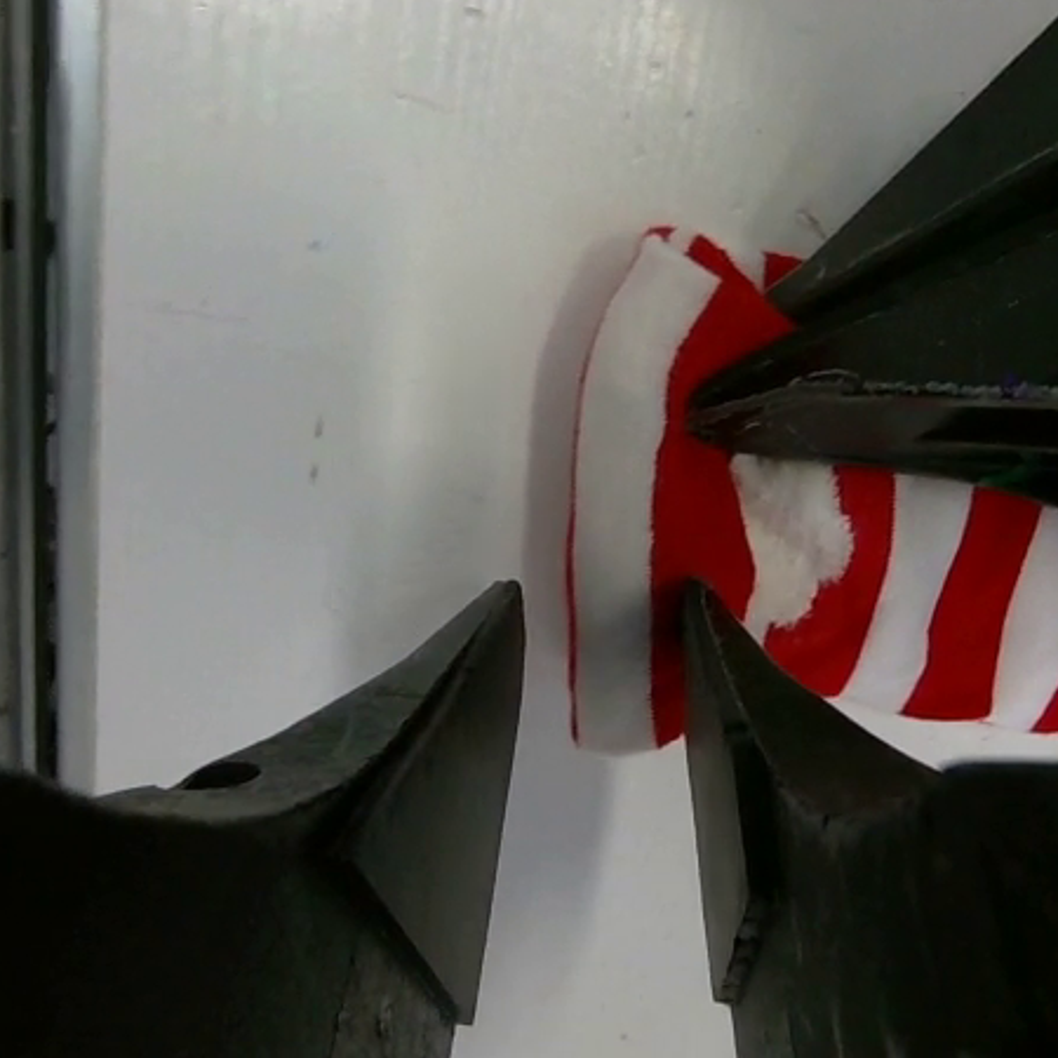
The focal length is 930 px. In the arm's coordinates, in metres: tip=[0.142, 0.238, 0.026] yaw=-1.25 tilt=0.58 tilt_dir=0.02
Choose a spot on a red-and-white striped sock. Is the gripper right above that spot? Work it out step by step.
Red-and-white striped sock: pixel (913, 596)
Going straight down, the gripper lands at: (597, 599)
Offset right in the image ≈ 0.062 m
Offset up in the image ≈ -0.009 m
Image right, in the arm's axes = (cos(yaw), sin(yaw)) = (cos(-1.25), sin(-1.25)) = (0.315, -0.949)
Image up, in the arm's axes = (-sin(yaw), cos(yaw)) = (0.949, 0.315)
Move = offset right × image right + offset up × image up = 0.062 × (0.315, -0.949) + (-0.009) × (0.949, 0.315) = (0.011, -0.062) m
Goal = tip + move = (0.142, 0.238) + (0.011, -0.062) = (0.153, 0.176) m
Length of the move = √(0.011² + (-0.062)²) = 0.063 m
Lined up (within 0.02 m)? 0.063 ≥ 0.02, so no
